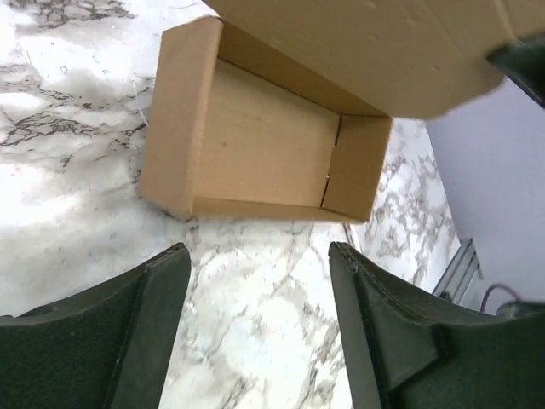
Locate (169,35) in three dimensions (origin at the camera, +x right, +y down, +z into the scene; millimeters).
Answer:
(-53, -87, 166)

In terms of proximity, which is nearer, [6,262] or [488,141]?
[6,262]

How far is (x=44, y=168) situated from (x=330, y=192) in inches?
8.70

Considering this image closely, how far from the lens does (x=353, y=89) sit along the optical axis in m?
0.22

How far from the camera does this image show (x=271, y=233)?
0.28 meters

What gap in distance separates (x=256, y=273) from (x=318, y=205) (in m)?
0.09

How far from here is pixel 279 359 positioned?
0.859 ft

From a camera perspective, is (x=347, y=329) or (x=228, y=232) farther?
(x=228, y=232)

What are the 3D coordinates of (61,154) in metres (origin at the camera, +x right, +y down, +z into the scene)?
(-0.114, -0.029, 0.176)

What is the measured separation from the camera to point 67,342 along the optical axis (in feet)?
0.20

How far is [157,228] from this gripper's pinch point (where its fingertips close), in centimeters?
8.9

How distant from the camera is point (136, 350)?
91 mm

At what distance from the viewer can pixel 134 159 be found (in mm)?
205

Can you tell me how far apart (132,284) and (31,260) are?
0.326ft

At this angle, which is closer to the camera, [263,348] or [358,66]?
[358,66]

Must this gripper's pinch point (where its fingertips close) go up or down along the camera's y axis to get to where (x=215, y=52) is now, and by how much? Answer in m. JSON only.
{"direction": "up", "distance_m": 0.087}

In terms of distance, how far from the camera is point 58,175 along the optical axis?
0.568ft

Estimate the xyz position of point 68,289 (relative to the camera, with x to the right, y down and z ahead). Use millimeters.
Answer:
(-105, 41, 167)

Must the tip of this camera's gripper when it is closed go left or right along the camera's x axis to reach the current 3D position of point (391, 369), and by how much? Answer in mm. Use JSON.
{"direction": "right", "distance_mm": 33}

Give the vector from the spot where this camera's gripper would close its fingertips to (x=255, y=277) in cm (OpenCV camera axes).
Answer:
(-0.8, 3.5, 11.0)

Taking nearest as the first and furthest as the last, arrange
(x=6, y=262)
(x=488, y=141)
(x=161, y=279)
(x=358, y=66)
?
(x=161, y=279) < (x=6, y=262) < (x=358, y=66) < (x=488, y=141)

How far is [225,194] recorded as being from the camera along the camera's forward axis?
0.24 m

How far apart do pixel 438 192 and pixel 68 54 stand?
2.010 feet

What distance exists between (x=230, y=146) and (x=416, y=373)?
0.19 metres

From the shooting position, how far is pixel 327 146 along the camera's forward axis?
304 mm

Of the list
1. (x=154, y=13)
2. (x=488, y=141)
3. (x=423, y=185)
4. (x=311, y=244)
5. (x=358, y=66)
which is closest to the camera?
(x=358, y=66)

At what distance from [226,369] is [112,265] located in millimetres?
105
